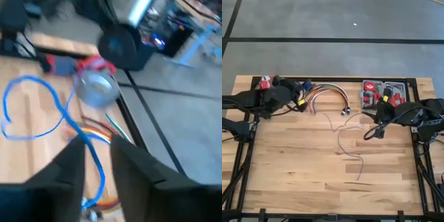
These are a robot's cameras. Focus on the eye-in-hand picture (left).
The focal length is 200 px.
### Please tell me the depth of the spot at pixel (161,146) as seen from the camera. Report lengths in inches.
approx. 78.9 inches

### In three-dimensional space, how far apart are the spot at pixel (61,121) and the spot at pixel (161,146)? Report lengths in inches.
approx. 63.7 inches

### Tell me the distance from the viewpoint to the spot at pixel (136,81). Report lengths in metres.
approx. 2.607 metres

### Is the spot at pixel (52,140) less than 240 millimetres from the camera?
no

